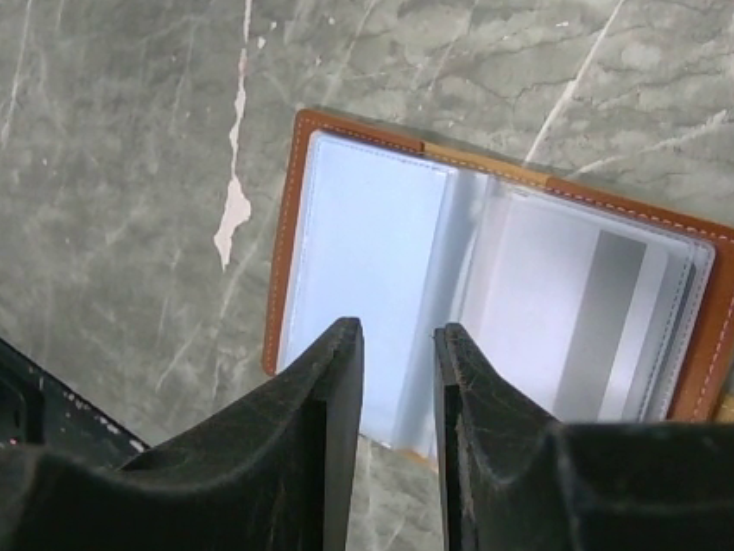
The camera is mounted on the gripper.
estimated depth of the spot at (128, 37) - 30.8 cm
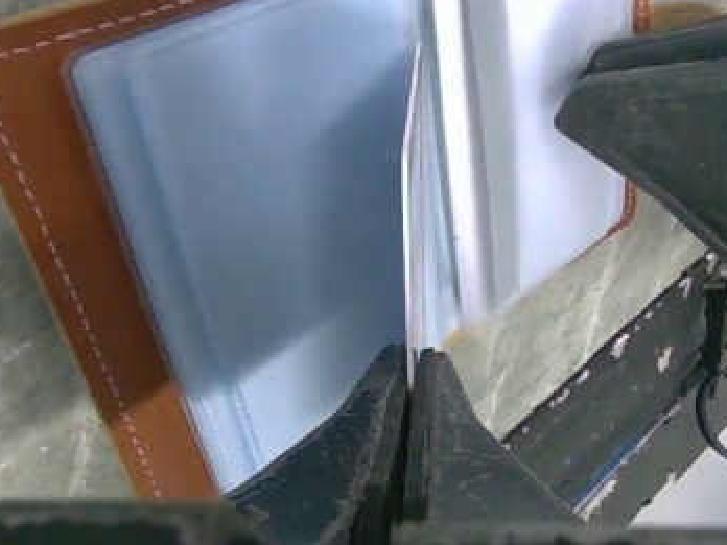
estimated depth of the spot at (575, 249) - 21.9 cm
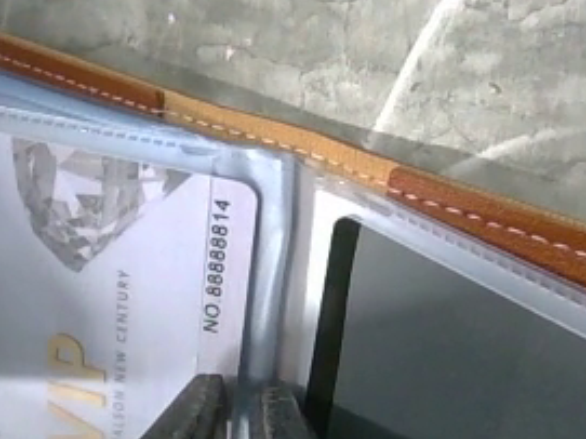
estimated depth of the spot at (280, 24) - 13.1 cm
